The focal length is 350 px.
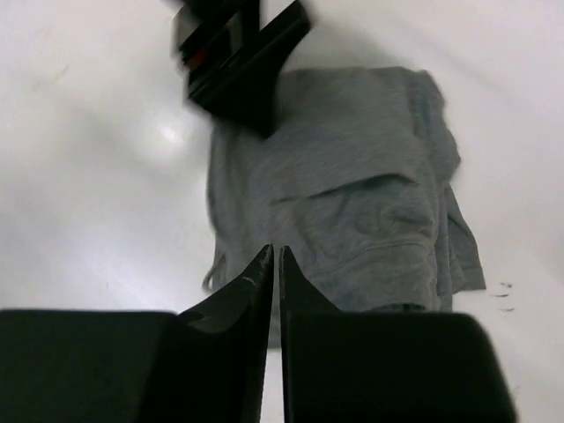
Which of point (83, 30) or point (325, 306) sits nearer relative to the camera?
point (325, 306)

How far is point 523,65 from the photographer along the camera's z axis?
13.26 inches

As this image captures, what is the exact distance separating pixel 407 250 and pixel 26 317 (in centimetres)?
27.0

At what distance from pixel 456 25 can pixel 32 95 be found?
17.50 inches

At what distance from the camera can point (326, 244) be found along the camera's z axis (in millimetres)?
299

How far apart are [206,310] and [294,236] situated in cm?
22.3

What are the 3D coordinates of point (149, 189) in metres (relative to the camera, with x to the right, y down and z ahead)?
(-0.141, -0.019, 0.346)

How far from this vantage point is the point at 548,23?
339 mm

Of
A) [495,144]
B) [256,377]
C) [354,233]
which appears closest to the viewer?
[256,377]

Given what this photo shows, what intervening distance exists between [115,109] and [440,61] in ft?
1.092

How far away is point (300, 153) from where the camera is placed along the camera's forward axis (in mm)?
310

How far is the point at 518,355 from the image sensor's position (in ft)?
1.034

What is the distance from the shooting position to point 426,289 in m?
0.265

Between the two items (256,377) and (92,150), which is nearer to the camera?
(256,377)

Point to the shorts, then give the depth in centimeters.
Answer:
(352,194), 30.0 centimeters

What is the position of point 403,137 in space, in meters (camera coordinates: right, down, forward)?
(0.099, -0.063, 0.301)

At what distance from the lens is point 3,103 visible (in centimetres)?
36.2

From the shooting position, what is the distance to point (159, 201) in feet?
1.130
